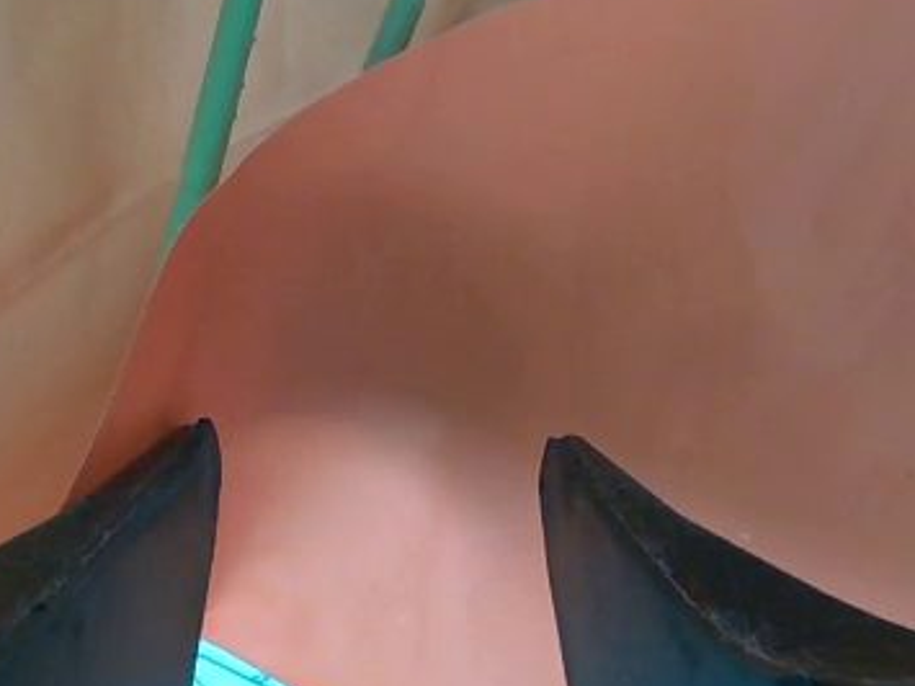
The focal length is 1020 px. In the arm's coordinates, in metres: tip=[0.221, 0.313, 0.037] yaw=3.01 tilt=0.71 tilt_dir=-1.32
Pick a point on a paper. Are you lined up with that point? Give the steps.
Paper: at (810, 212)
Where the gripper would land if it went straight down: (419, 413)
Offset right in the image ≈ 0.058 m
Offset up in the image ≈ 0.035 m
Image right, in the arm's axes = (cos(yaw), sin(yaw)) = (cos(3.01), sin(3.01)) = (-0.991, 0.131)
Image up, in the arm's axes = (-sin(yaw), cos(yaw)) = (-0.131, -0.991)
Move = offset right × image right + offset up × image up = 0.058 × (-0.991, 0.131) + 0.035 × (-0.131, -0.991) = (-0.062, -0.027) m
New position = tip + move = (0.221, 0.313) + (-0.062, -0.027) = (0.159, 0.286) m
Length of the move = √((-0.062)² + (-0.027)²) = 0.068 m
Lined up (within 0.02 m)? 0.068 ≥ 0.02, so no
